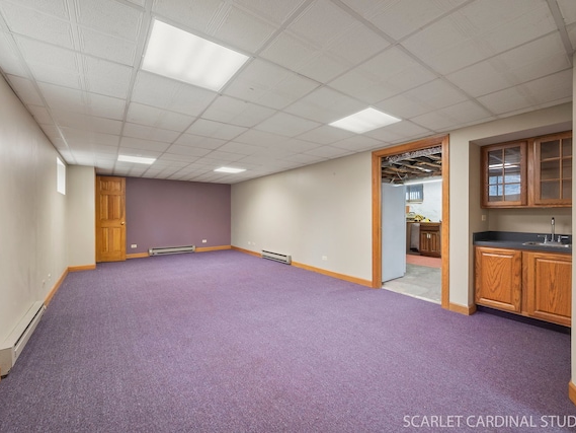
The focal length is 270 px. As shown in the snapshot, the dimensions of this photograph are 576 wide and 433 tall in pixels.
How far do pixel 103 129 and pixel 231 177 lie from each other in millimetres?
4621

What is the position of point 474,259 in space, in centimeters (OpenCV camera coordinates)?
(246, 56, 354)

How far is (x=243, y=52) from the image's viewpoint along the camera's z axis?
1.86 metres

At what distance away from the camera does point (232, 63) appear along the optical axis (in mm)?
2028

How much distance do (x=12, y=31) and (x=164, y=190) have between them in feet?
23.5

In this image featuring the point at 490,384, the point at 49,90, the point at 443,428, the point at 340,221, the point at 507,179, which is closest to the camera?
the point at 443,428

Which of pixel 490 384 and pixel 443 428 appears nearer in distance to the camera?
pixel 443 428

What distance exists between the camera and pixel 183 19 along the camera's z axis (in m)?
1.57

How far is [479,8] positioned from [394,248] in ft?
14.2

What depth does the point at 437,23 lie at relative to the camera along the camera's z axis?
1.59 m

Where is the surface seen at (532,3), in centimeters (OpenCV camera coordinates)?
(132, -115, 145)

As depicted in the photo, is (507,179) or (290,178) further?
(290,178)

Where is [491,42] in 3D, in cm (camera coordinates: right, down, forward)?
(133, -114, 176)

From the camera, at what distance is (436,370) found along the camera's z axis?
2229mm

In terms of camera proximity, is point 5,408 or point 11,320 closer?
point 5,408

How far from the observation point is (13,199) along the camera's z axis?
2532mm

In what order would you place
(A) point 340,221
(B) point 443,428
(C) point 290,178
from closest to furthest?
(B) point 443,428
(A) point 340,221
(C) point 290,178

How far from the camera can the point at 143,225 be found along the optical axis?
812 cm

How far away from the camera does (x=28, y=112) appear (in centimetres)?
294

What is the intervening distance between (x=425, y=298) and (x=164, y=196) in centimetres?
766

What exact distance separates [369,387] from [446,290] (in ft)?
7.45

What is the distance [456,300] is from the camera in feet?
11.7

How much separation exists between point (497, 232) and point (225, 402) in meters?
4.04
